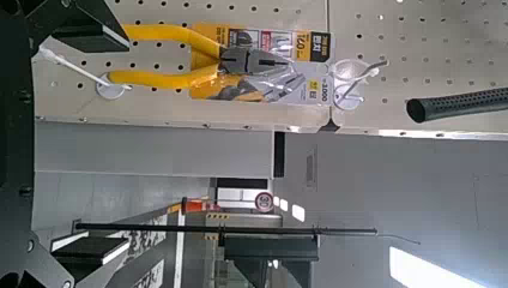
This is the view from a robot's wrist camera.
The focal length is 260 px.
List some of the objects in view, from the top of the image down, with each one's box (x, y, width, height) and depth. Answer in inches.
- yellow handled pliers: [108, 25, 182, 64], 9.0 in
- white pegboard hook: [40, 46, 92, 54], 12.0 in
- black perforated tube: [406, 88, 102, 36], 9.1 in

